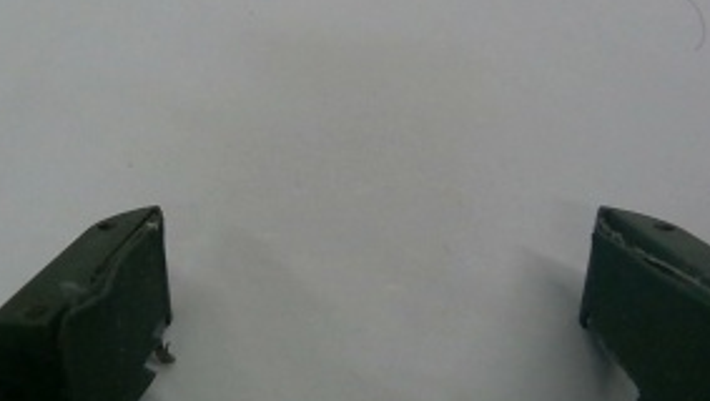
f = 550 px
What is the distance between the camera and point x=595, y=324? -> Approx. 10.4 centimetres
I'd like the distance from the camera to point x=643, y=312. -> Approx. 7.8 centimetres
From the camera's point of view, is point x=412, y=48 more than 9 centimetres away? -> Yes
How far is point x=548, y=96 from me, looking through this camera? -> Approx. 14.4 centimetres
